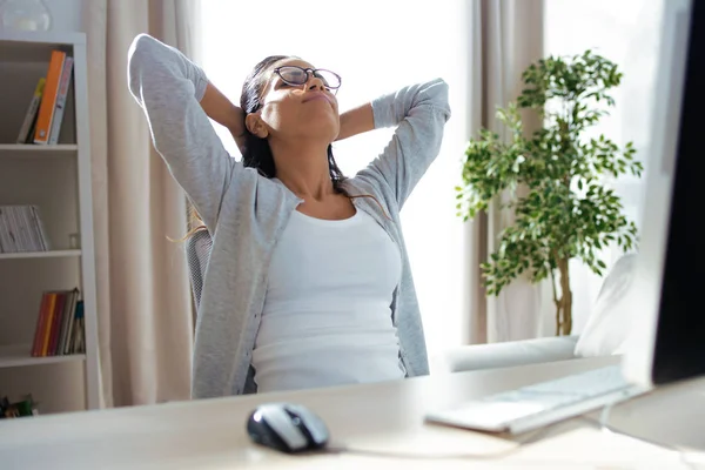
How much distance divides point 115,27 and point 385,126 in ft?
4.92

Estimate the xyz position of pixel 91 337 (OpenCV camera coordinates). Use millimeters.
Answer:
(-884, 348, 2590)

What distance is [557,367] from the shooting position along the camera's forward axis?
1109 millimetres

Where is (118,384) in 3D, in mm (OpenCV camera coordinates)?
(-913, 584, 2984)

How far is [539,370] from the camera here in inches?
42.9

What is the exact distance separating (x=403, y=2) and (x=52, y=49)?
157 cm

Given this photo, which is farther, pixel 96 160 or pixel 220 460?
pixel 96 160

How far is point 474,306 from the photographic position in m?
3.58

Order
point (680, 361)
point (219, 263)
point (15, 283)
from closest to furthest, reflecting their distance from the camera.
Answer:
point (680, 361)
point (219, 263)
point (15, 283)

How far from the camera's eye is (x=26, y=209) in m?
2.61

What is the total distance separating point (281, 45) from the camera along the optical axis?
3244mm

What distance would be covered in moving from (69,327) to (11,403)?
17.2 inches

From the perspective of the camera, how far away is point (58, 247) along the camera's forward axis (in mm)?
2875

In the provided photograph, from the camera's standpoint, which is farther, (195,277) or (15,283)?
(15,283)

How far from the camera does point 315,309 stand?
4.61 ft

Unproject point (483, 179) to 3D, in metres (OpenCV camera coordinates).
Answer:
(0.55, -0.23, 3.22)

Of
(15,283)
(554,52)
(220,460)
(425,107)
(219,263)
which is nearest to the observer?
(220,460)

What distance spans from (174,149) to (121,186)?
1.64m

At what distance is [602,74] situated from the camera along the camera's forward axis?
11.0ft

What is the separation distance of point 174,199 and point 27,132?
63 cm

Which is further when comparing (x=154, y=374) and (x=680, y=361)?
(x=154, y=374)

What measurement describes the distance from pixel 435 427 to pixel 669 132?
39 centimetres

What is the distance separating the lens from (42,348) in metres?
2.56
